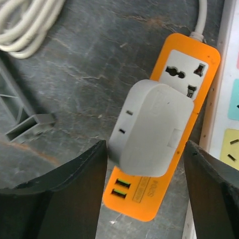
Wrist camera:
The lateral move that lines the hand up with the grey blocky plastic plug at (152, 131) is 0.4 cm to the right.
In the left-right direction, the orange plastic power strip at (137, 199) is displaced from the claw by 0.7 cm to the left.
From the lens, the orange plastic power strip at (137, 199) is about 18.2 cm away.
